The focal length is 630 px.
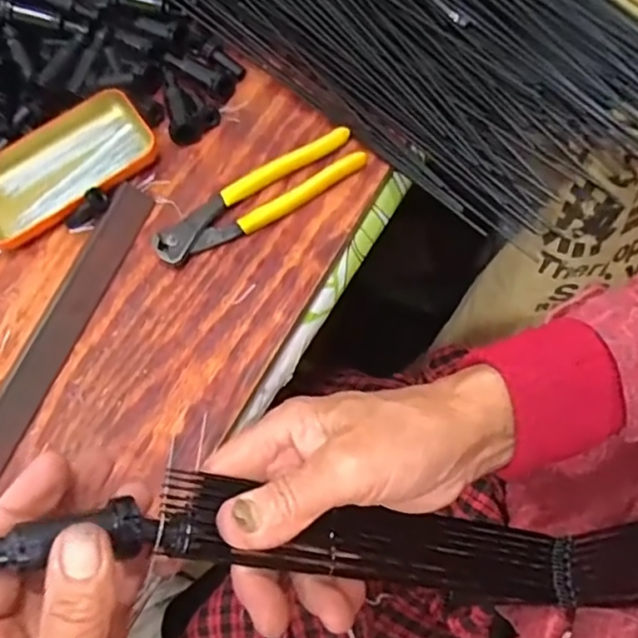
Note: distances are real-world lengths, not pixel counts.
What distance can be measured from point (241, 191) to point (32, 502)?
0.934 ft

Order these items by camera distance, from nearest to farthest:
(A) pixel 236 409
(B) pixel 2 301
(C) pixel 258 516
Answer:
(C) pixel 258 516, (A) pixel 236 409, (B) pixel 2 301

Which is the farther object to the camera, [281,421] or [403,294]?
[403,294]

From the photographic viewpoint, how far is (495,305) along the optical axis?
0.76 metres

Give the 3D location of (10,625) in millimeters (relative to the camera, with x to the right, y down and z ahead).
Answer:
(-112, 111, 228)

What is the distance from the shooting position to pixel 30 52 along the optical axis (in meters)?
0.53

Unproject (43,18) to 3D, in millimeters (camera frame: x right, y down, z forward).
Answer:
(-228, -248, 522)

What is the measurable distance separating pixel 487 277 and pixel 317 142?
0.36 meters

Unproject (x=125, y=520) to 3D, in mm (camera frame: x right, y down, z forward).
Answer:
(-75, 77, 243)

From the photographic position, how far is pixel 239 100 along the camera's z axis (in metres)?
0.52

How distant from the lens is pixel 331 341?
1340 mm

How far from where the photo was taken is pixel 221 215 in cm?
47.2

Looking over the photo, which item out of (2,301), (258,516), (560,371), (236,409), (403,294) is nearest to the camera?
(258,516)

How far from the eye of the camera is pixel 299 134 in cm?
49.9

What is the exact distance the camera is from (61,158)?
51.2cm

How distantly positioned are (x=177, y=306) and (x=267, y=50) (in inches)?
9.31

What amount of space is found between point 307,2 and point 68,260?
0.28 meters

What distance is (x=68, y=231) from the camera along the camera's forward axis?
0.48m

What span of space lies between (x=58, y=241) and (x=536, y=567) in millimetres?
399

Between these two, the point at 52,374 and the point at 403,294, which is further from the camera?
the point at 403,294

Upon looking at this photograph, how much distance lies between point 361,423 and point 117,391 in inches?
8.96

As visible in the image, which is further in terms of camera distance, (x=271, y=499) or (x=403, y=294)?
(x=403, y=294)

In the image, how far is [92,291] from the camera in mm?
450
